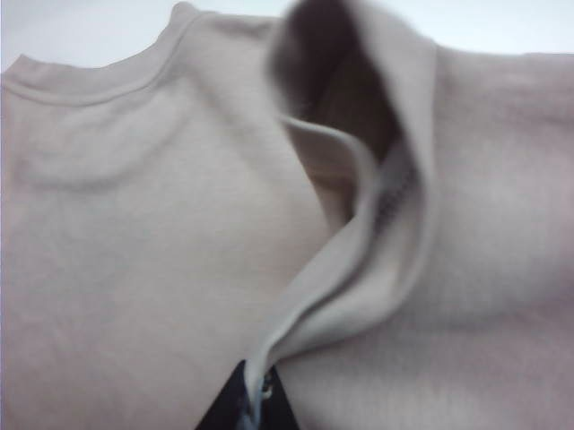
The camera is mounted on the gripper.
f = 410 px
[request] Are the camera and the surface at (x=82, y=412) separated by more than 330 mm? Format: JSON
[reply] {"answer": false}
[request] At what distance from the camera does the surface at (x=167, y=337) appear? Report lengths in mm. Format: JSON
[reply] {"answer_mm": 206}
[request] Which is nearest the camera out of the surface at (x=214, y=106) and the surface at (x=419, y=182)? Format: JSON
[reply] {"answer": "surface at (x=419, y=182)"}
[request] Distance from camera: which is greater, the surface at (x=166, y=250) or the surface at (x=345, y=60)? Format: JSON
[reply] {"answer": "surface at (x=166, y=250)"}
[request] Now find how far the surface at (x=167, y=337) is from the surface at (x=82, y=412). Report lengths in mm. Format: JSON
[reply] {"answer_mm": 73}
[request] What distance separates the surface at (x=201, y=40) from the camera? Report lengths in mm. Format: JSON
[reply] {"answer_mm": 224}
